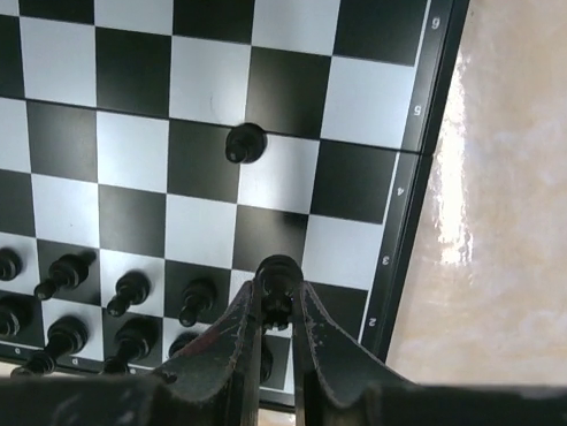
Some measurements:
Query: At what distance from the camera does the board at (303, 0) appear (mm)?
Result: 169
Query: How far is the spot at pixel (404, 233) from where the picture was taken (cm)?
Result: 19.2
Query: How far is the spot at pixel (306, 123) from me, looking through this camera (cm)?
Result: 18.3
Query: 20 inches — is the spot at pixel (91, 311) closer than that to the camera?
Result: Yes.
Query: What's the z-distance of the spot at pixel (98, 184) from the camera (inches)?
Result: 7.9
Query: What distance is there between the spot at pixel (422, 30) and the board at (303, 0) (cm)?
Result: 4.6
